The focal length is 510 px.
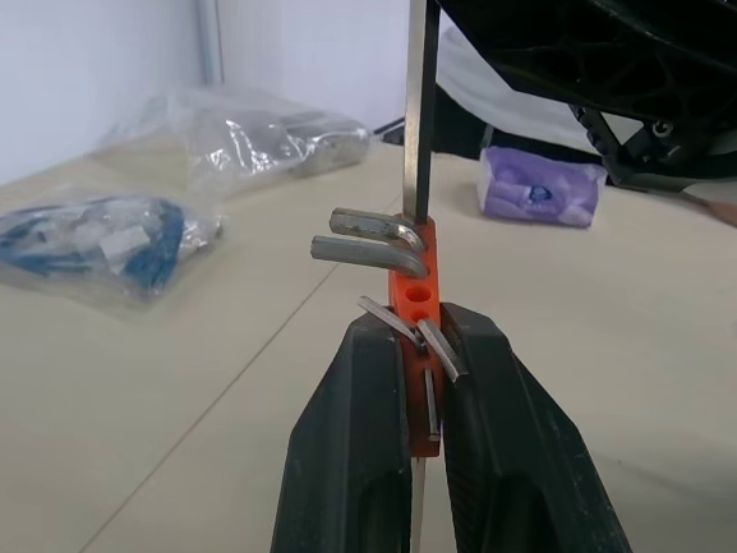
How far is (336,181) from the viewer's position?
622 millimetres

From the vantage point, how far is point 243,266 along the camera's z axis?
1.441 feet

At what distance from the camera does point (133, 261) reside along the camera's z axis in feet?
1.28

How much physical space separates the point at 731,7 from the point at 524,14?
3.4 centimetres

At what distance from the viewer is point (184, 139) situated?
1.753 ft

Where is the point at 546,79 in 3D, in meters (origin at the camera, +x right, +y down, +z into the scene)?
(0.027, -0.030, 0.077)

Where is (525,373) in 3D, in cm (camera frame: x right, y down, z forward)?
(2.2, 1.4, 7.1)

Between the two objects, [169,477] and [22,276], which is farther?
[22,276]

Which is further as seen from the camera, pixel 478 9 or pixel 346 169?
pixel 346 169

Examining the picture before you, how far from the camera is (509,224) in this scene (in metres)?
0.55

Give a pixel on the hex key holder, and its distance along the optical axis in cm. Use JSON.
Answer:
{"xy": [417, 271], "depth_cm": 8.9}

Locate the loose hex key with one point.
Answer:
(419,97)

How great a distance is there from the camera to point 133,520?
0.787ft

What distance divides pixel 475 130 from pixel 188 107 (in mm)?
466

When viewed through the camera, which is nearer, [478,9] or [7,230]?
[478,9]

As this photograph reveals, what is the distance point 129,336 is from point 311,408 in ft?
1.07

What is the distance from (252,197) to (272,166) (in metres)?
0.05

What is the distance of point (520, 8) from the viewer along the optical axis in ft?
0.22

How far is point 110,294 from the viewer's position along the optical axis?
391 mm
